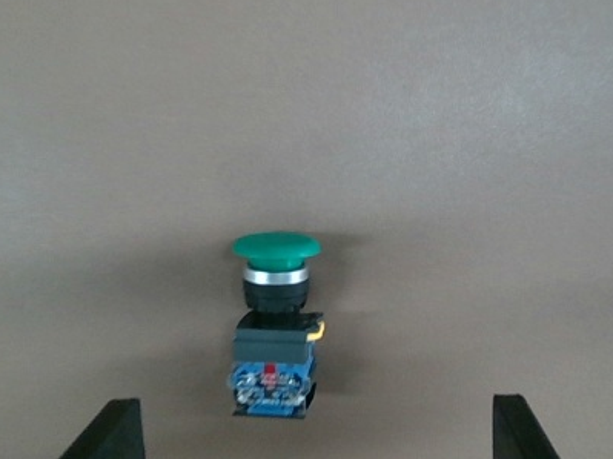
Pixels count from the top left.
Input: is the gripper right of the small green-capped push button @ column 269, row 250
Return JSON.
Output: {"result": true}
